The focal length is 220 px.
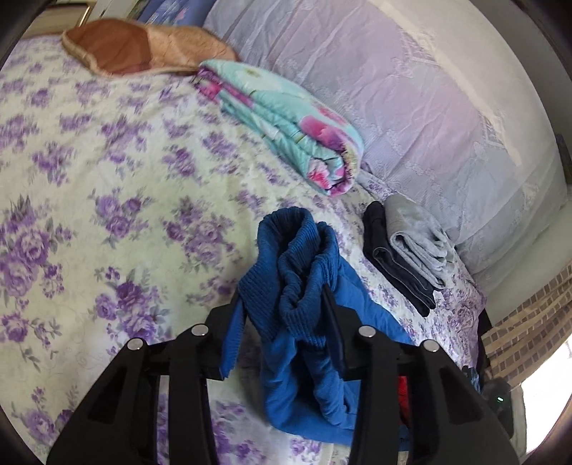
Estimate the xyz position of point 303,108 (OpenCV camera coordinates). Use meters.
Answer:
(0.046, -0.281, 0.429)

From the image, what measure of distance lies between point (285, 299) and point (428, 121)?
34.16 inches

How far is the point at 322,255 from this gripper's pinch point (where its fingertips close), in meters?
0.03

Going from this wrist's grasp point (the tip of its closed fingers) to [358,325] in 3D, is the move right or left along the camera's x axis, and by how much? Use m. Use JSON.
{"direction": "right", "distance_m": 0.032}

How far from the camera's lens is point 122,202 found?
0.481 feet

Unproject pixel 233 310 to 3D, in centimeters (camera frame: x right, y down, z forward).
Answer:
(-2.3, 3.4, 9.5)

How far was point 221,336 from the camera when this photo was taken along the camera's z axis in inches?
2.99

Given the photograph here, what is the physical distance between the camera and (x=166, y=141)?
0.23m

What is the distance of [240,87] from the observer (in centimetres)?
39.1

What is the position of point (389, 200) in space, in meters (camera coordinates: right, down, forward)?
(0.279, -0.092, 0.523)

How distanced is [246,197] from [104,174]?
0.17m

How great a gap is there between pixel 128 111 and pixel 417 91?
0.87 meters

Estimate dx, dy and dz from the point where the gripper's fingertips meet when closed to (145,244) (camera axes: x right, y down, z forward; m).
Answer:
(-0.101, -0.029, 0.010)

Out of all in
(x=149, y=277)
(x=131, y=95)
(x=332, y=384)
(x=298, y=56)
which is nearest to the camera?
(x=332, y=384)

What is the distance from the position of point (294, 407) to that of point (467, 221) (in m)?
0.97

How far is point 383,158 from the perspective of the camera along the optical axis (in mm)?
742

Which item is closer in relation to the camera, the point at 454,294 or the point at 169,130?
the point at 169,130

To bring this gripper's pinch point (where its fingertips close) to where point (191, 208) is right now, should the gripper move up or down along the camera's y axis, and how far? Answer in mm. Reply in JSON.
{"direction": "up", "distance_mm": 60}

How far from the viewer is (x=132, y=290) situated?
113 millimetres

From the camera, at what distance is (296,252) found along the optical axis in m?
0.13

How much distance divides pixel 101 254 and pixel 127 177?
87mm

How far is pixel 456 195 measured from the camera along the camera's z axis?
0.67 m

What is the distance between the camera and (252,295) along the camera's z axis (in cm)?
11.5

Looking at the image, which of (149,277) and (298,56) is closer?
(149,277)

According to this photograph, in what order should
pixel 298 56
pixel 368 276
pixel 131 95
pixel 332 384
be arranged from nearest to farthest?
pixel 332 384, pixel 131 95, pixel 368 276, pixel 298 56

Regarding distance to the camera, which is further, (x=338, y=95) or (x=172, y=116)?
(x=338, y=95)

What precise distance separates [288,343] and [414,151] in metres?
0.85
